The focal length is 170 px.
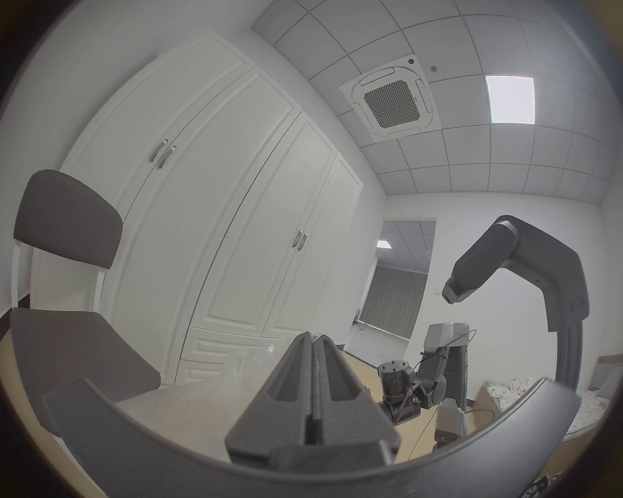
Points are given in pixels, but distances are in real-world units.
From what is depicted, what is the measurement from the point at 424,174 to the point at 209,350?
124.53 inches

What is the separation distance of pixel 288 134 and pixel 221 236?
67.5 cm

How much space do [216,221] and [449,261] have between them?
2675 millimetres

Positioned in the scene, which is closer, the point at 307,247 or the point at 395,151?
the point at 307,247

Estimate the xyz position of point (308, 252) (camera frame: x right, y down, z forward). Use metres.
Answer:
(-0.016, 0.013, 1.047)

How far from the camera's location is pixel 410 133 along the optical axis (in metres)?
1.65

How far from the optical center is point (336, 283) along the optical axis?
222.4 cm

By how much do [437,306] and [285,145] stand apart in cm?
246.8

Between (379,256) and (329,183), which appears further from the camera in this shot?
(379,256)

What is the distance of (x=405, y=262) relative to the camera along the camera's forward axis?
5806 millimetres

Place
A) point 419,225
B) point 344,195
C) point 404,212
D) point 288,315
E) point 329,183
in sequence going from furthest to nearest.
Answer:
point 419,225
point 404,212
point 344,195
point 329,183
point 288,315

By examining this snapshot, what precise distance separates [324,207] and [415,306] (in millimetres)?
6443

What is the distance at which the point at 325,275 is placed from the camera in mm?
1176

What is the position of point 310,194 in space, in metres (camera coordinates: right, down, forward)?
(-0.004, -0.340, 1.006)

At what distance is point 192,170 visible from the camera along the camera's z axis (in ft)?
1.84

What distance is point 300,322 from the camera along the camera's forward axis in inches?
42.02

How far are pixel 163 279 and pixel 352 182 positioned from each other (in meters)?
1.35

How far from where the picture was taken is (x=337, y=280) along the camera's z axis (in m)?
2.23

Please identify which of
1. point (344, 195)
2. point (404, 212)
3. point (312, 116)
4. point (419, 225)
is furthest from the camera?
point (419, 225)

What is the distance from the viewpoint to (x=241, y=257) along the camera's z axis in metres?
0.76

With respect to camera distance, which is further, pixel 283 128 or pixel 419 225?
pixel 419 225

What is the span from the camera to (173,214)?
0.54 meters

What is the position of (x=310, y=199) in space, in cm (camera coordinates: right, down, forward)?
(-0.6, -31.1, 100.6)
